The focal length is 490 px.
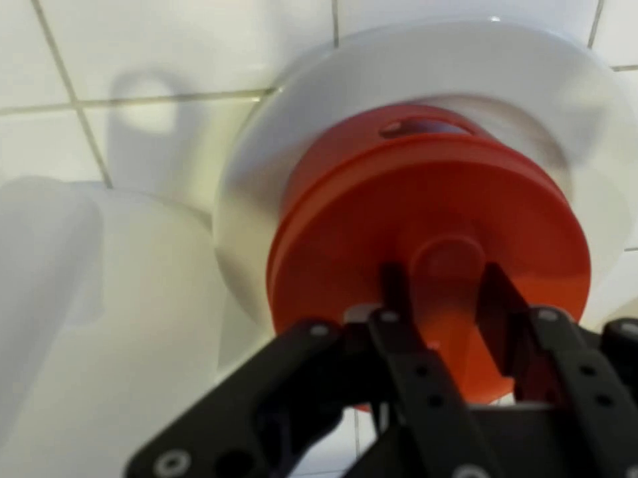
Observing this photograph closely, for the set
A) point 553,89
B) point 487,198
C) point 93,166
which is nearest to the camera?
point 487,198

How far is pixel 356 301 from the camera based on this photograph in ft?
0.563

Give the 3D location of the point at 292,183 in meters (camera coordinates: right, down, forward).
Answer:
(-0.011, -0.024, 0.212)

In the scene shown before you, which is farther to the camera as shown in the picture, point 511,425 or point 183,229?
point 183,229

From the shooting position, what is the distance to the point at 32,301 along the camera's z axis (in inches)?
4.57

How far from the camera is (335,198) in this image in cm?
15.4

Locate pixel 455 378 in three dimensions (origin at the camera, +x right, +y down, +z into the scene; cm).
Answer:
(5.0, 5.1, 17.4)

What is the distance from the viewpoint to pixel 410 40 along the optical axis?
0.198 m

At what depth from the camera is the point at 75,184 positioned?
24.3 cm

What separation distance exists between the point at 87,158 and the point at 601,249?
0.275 meters

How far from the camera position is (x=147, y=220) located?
23.4cm

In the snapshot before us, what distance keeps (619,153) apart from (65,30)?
0.255 meters

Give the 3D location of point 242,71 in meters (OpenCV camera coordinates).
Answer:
(-0.033, -0.072, 0.214)

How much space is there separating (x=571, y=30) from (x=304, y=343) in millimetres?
189

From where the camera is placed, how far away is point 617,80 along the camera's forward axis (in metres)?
0.215

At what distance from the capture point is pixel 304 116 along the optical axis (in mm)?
213

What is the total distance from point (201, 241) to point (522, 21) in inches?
7.12

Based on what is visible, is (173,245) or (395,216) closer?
(395,216)

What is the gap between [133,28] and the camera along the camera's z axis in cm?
20.2

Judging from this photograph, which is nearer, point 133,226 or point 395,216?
point 395,216

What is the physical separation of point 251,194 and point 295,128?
4.0 cm

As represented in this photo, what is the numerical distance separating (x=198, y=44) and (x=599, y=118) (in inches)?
7.26

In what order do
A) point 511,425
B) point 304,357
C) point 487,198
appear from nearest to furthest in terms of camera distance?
point 511,425 < point 304,357 < point 487,198
